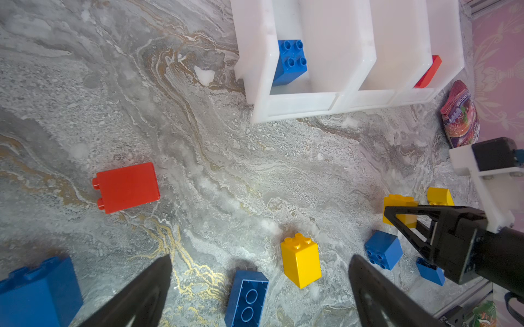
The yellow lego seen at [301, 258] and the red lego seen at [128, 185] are 18.3 cm apart.
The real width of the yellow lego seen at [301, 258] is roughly 4.2 cm.
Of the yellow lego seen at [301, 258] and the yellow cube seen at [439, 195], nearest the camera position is the yellow lego.
